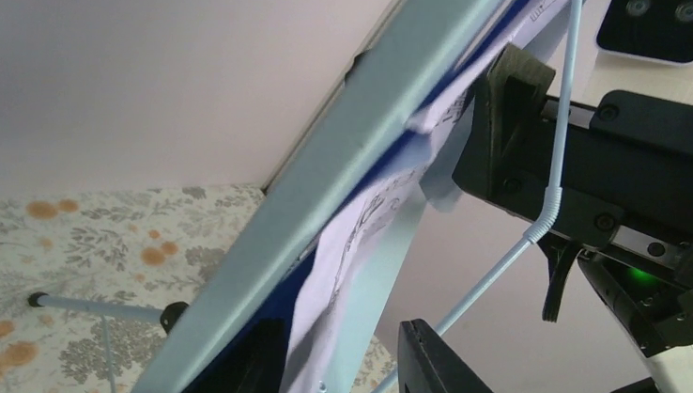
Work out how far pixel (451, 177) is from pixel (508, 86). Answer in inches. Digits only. 2.2
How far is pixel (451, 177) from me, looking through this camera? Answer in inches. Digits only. 8.0
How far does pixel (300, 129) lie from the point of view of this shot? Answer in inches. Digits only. 39.8
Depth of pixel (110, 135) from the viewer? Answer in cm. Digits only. 65.0
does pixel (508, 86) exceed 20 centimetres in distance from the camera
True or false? false
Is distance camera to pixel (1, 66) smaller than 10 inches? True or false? false
